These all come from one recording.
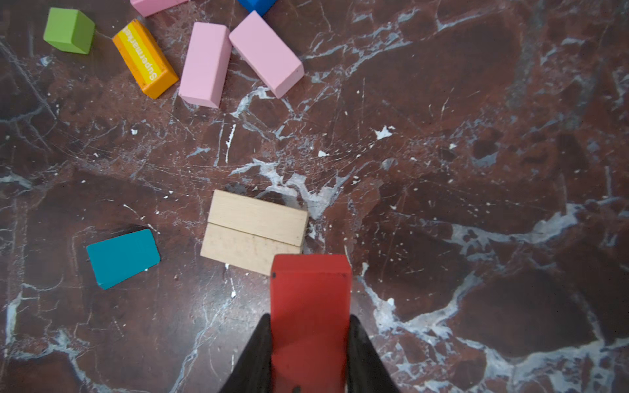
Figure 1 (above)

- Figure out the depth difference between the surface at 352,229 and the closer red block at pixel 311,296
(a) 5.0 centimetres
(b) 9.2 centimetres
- (b)
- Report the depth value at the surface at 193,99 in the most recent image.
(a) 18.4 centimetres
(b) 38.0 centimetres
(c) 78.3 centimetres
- (a)
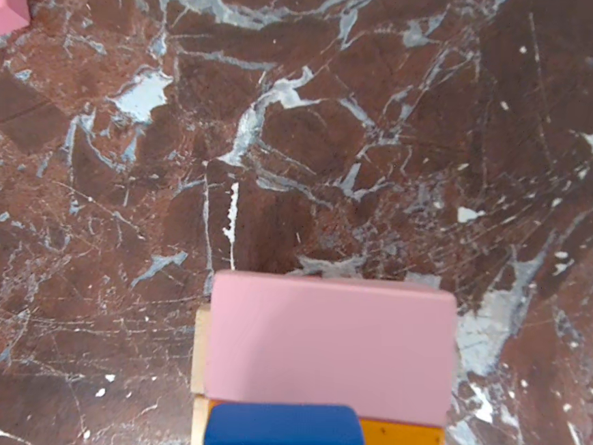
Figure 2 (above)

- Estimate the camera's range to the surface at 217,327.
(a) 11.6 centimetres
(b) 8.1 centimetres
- (a)
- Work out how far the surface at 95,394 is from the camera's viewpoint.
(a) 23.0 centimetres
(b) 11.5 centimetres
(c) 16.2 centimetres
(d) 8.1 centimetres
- (c)
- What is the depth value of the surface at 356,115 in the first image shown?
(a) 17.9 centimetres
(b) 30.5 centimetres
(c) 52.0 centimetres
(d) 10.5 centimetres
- (a)
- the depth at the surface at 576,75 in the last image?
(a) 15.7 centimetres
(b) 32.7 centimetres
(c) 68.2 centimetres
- (a)
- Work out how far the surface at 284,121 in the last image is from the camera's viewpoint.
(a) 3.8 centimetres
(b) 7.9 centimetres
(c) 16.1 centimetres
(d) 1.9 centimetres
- (c)
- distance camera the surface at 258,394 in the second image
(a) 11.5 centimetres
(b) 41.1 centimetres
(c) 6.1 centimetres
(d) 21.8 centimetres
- (a)
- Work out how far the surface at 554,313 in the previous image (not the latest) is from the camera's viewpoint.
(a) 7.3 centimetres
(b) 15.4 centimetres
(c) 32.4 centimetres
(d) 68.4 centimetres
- (b)
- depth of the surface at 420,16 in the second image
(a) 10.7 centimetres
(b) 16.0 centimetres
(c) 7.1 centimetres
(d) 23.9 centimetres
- (b)
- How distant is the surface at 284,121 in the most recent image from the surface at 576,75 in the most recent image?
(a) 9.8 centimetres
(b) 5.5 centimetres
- (a)
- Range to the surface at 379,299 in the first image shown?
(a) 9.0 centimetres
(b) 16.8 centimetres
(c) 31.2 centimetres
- (b)
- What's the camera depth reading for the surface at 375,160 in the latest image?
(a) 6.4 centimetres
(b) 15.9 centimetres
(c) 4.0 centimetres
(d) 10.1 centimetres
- (b)
